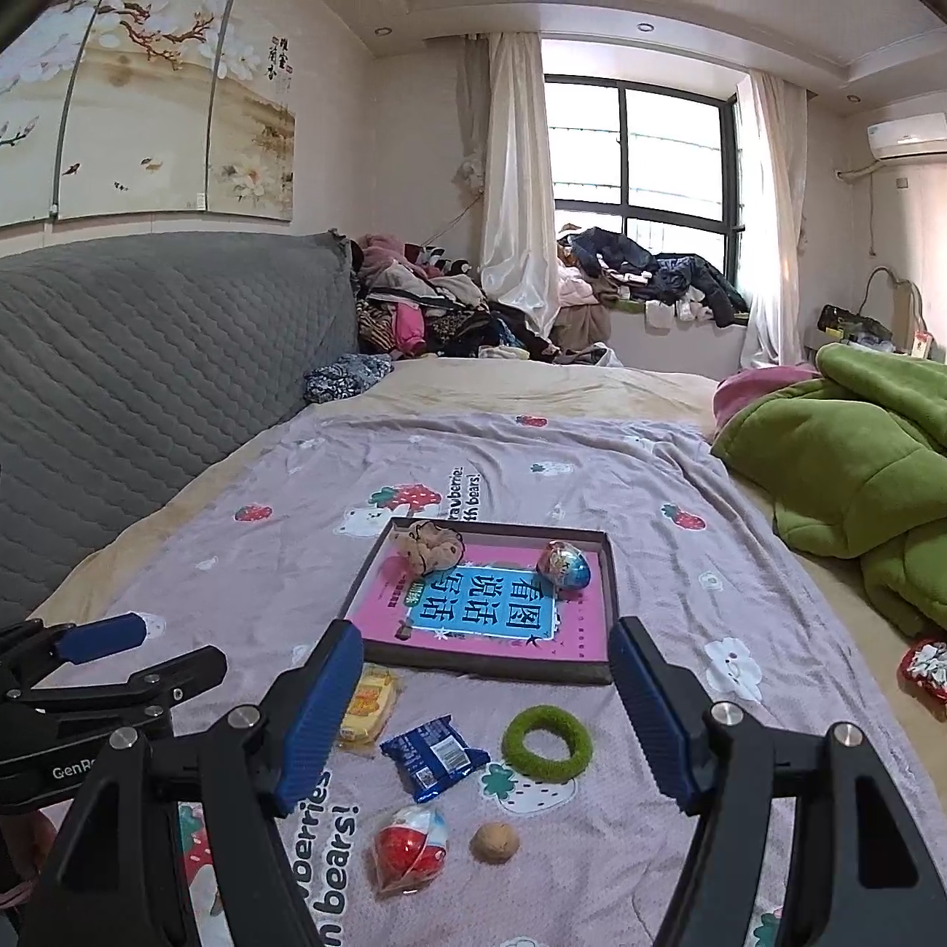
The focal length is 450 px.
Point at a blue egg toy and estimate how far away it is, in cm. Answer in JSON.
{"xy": [563, 564], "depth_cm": 51.8}
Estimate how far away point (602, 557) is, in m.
0.581
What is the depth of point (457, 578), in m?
0.563
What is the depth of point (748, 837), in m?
0.046
